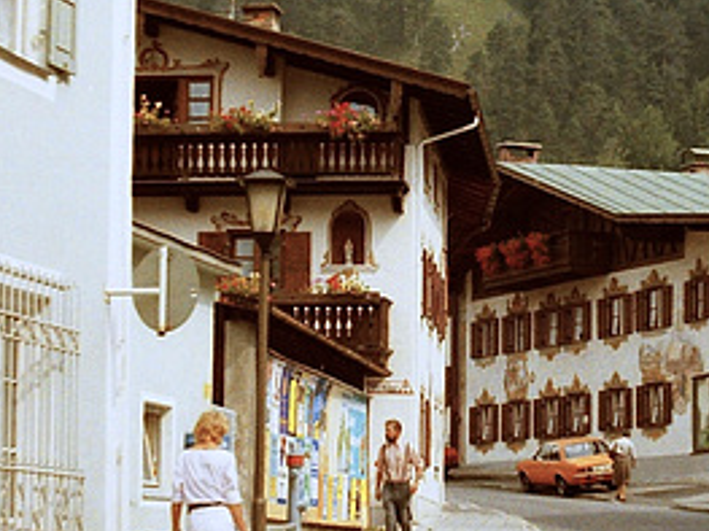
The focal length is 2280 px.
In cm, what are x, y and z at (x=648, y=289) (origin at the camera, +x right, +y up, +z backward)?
(806, -67, -6225)

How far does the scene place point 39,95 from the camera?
1610 centimetres

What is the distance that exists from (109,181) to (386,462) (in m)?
11.9

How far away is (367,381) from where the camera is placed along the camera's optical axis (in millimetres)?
41202

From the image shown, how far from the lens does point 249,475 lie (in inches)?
1100

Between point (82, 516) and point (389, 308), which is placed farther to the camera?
point (389, 308)

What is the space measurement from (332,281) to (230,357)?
46.1 feet

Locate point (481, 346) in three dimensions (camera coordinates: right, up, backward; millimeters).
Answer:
(3882, -2478, -69719)

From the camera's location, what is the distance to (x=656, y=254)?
6196cm

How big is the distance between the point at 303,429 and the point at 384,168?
1063 centimetres

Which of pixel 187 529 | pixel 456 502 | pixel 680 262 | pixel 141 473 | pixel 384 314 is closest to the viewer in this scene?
pixel 187 529

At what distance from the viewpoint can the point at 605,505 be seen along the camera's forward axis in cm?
4857

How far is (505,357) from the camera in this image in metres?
68.6

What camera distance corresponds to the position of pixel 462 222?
183ft

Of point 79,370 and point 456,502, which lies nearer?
point 79,370

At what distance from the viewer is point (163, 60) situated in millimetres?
44178

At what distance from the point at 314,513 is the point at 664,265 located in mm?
30594

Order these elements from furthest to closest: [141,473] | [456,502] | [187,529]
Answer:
1. [456,502]
2. [141,473]
3. [187,529]

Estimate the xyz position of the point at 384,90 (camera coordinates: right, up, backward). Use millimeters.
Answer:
(551, 3252, -42288)

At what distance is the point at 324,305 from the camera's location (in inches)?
1623

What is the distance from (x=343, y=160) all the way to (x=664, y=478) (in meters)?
21.9

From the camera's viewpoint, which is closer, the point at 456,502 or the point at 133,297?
the point at 133,297

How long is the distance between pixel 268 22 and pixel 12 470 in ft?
104
